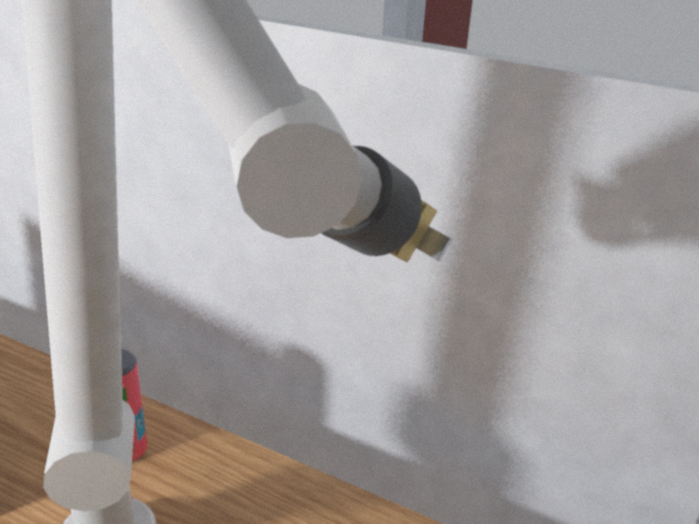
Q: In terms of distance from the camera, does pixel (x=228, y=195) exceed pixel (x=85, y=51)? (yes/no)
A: yes
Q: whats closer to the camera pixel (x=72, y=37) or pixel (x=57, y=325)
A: pixel (x=72, y=37)
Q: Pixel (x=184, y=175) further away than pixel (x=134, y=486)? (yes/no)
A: yes
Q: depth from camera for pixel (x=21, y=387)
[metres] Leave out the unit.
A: 0.96
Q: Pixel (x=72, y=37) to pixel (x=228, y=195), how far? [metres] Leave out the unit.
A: 0.47
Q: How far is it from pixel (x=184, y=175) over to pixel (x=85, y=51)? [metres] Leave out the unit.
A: 0.48
